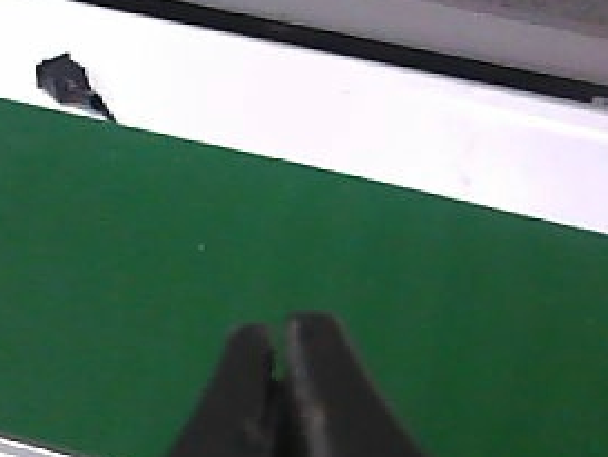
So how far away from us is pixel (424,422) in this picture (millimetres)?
around 362 mm
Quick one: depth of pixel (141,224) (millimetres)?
around 408 mm
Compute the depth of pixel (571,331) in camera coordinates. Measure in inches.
around 15.5 in
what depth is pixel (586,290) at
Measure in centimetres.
around 40.8 cm
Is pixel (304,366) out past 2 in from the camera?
yes
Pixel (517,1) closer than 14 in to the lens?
no
